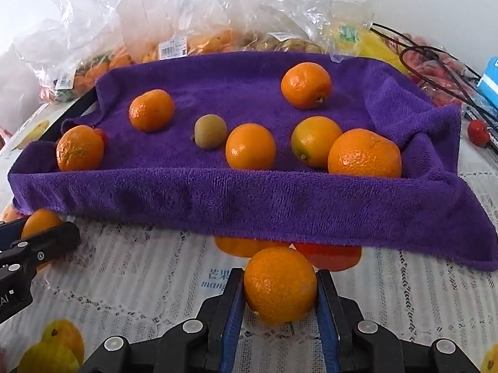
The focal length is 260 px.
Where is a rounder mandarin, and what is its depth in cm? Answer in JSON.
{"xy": [280, 290], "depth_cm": 9.7}
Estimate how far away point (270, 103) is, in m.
0.23
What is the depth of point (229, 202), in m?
0.13
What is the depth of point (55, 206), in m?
0.14
